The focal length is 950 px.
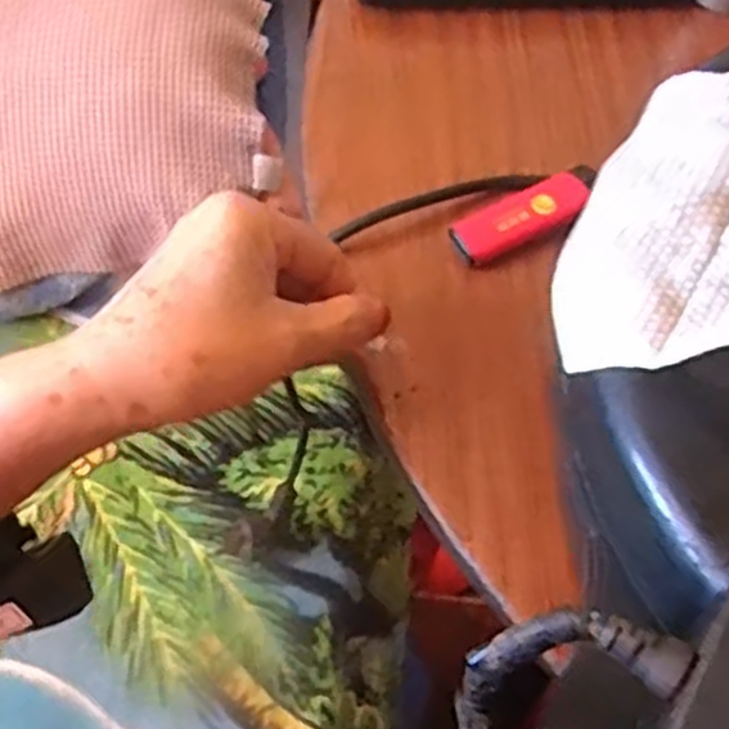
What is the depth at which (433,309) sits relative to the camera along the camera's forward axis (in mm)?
443

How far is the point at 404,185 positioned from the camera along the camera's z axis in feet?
1.58

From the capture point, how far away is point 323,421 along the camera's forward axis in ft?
2.36

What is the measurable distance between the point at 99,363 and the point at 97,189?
0.40 metres

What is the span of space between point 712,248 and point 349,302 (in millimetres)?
138

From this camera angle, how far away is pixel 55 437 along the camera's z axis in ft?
1.08

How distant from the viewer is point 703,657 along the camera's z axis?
0.24 meters

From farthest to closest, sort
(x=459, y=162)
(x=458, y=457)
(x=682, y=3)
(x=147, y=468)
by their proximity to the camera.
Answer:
(x=147, y=468) > (x=682, y=3) > (x=459, y=162) > (x=458, y=457)

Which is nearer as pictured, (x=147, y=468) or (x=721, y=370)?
(x=721, y=370)

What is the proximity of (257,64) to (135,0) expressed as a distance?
0.10 meters

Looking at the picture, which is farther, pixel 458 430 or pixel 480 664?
pixel 458 430

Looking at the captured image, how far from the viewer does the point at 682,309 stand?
11.87 inches

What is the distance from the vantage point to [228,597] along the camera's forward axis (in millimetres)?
649

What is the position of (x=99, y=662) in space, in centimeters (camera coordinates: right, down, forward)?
(-17.8, 20.0, 63.3)

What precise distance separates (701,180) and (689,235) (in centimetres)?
2.5

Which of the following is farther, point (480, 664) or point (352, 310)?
point (352, 310)

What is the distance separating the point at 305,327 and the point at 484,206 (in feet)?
0.49

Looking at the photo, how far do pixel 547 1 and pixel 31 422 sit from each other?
0.38 meters

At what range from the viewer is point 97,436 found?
1.109ft

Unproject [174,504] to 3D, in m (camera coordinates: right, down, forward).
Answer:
(-0.137, 0.101, 0.683)

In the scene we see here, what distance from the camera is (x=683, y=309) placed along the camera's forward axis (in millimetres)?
301

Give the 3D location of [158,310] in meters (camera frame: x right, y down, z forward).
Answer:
(-0.073, -0.019, 0.338)

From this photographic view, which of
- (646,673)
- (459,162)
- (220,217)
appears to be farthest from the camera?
(459,162)
